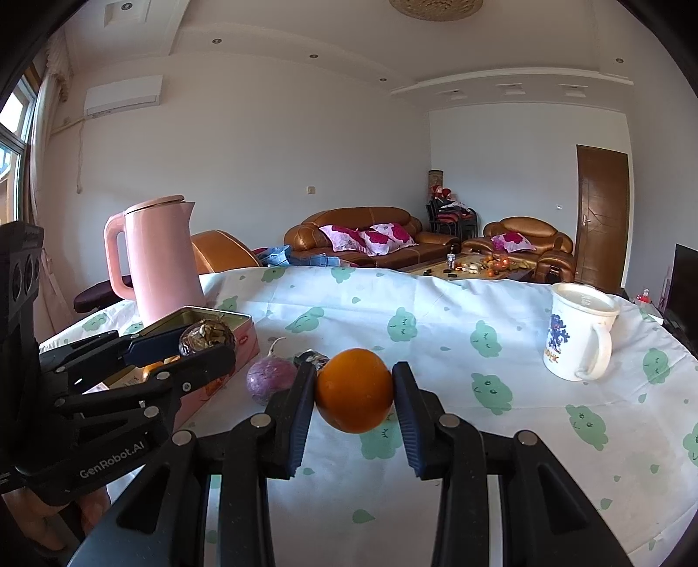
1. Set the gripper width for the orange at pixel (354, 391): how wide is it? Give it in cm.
3.5 centimeters or so.
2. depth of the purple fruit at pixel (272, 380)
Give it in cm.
It's roughly 21.6 centimeters from the lens.
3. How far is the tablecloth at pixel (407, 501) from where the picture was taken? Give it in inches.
Roughly 5.5 inches.
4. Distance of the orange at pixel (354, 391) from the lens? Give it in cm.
10.3 centimeters, roughly.
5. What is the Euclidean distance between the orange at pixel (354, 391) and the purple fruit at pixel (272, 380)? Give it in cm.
Around 13.7 centimeters.
